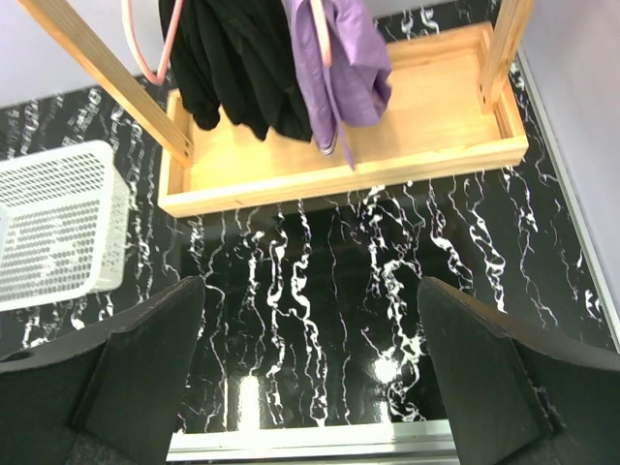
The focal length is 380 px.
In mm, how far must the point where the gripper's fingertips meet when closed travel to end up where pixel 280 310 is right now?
433

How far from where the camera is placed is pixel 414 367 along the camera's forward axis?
1.654 feet

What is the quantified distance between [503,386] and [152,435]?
0.298 feet

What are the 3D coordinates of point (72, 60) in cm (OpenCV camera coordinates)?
(-49.6, -36.1, 76.9)

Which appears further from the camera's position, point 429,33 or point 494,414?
point 429,33

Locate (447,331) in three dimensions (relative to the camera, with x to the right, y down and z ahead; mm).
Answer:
(41, 30, 117)

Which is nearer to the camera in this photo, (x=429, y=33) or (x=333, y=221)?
(x=333, y=221)

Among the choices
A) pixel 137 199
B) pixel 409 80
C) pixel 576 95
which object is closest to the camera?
pixel 576 95

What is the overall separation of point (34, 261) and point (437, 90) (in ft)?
2.575

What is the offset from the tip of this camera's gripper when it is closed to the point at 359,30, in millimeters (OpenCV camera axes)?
(42, -198, 178)

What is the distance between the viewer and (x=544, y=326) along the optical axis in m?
0.487

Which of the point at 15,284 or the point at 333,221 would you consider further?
the point at 15,284

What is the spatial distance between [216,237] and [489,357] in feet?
1.913

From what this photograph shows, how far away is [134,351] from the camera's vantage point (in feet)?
0.303

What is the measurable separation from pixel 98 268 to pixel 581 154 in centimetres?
70.1

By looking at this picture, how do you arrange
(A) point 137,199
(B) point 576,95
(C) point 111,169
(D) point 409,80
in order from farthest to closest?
(A) point 137,199 > (D) point 409,80 > (C) point 111,169 > (B) point 576,95

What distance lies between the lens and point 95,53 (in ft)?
1.528

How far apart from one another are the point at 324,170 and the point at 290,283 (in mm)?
180

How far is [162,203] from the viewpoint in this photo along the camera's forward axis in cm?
61.8

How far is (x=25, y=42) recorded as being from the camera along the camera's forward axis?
0.721 m

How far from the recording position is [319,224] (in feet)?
1.982

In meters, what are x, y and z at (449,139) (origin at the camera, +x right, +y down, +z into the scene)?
(0.216, -0.153, 0.599)

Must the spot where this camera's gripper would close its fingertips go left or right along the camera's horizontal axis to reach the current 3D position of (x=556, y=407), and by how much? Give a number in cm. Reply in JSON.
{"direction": "right", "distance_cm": 4.4}

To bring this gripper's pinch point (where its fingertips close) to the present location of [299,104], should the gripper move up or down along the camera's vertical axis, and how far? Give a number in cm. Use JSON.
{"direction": "up", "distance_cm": 17.6}

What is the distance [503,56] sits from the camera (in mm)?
494

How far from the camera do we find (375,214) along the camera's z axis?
59.0 centimetres

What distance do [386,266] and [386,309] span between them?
62 millimetres
